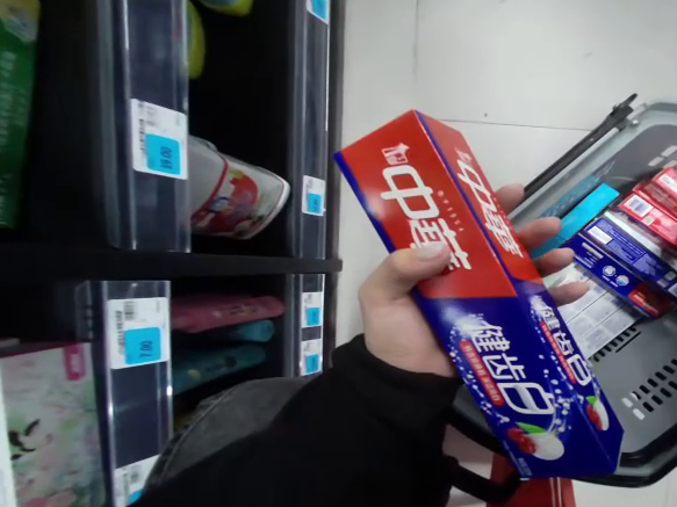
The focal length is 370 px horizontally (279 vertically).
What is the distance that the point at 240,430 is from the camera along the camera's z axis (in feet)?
0.811

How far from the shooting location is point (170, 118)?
0.466 m

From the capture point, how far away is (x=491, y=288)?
0.484 feet

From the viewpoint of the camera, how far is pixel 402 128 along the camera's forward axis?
0.560 feet

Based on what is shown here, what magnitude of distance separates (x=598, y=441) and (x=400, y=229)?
0.501 feet

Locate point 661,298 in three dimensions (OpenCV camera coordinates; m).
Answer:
(0.489, 0.085, 0.458)

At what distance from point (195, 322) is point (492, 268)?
0.489m

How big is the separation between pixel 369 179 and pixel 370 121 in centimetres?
68.5

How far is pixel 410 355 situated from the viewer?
18.3 centimetres

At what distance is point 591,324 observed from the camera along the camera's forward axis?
527 mm

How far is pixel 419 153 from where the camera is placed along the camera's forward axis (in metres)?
0.166

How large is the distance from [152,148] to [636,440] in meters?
0.612

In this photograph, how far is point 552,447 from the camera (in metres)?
0.136

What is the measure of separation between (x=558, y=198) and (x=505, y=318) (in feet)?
0.831

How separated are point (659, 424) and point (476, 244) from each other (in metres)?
0.393

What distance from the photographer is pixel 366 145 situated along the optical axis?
0.185 m

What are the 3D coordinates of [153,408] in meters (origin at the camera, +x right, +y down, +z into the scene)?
(-0.163, 0.198, 0.453)

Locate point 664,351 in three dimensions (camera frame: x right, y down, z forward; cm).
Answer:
(42.8, 17.8, 38.6)
